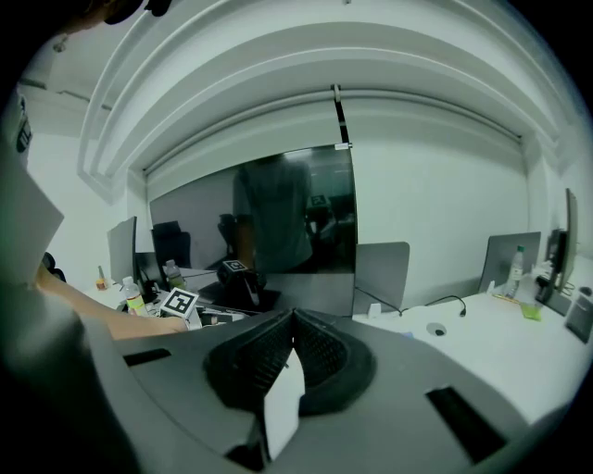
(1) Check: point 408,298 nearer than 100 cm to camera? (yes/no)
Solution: yes
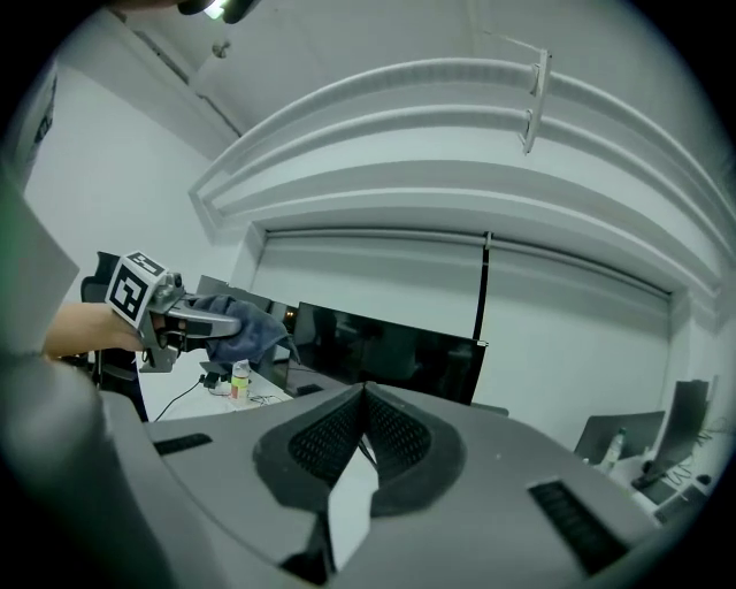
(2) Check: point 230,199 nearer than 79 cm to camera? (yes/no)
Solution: no
